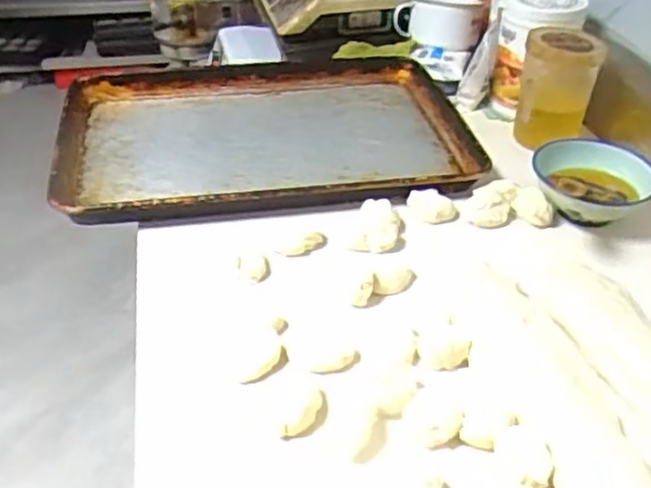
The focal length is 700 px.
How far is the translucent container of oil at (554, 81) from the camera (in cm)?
104.3
